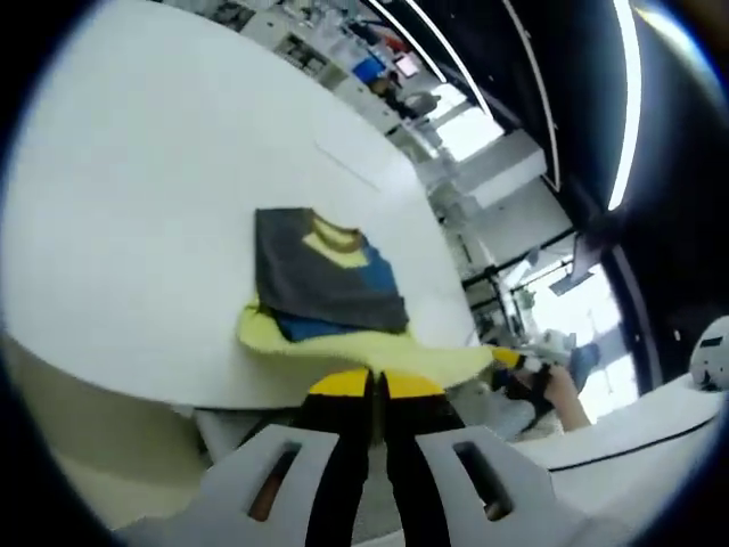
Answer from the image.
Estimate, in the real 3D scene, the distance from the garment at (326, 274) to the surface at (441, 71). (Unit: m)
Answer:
9.17
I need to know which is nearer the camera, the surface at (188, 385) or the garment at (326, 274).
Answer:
surface at (188, 385)
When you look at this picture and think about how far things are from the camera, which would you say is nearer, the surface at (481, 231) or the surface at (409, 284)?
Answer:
surface at (409, 284)
